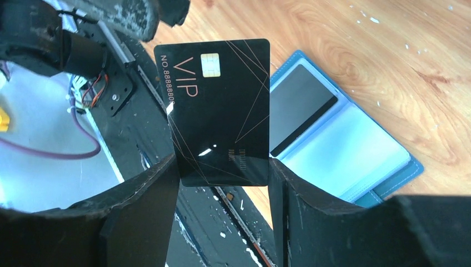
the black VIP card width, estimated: 51 mm
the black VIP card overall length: 77 mm
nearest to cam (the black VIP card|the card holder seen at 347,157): the black VIP card
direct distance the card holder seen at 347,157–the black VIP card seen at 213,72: 155 mm
